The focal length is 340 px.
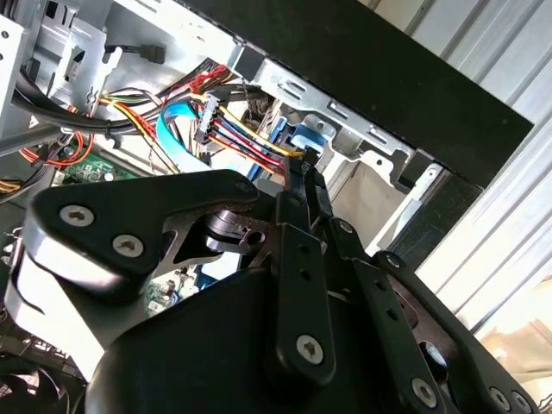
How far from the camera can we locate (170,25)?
0.461 feet

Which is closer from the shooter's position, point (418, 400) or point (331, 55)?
point (418, 400)

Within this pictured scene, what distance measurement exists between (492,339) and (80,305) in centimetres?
73.1

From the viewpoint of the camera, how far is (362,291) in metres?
0.092

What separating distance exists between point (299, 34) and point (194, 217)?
0.090 meters

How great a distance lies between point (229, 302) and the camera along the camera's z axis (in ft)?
0.247

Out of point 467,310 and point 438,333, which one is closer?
point 438,333

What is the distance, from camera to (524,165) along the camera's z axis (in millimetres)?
341

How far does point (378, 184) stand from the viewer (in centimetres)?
25.0

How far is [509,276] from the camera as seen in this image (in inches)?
15.27

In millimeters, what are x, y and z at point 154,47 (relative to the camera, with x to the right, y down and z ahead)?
(-104, -137, 292)

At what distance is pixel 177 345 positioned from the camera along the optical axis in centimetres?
6.1

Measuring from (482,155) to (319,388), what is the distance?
0.141 meters

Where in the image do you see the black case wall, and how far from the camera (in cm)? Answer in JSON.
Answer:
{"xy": [388, 78], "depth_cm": 14.4}

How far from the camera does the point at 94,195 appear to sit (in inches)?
3.07

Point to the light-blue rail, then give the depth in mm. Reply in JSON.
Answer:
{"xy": [306, 143], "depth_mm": 165}

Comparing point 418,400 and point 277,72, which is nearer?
point 418,400

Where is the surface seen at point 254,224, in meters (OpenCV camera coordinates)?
(-0.007, 0.007, 0.118)

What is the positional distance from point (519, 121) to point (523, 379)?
2.081 feet
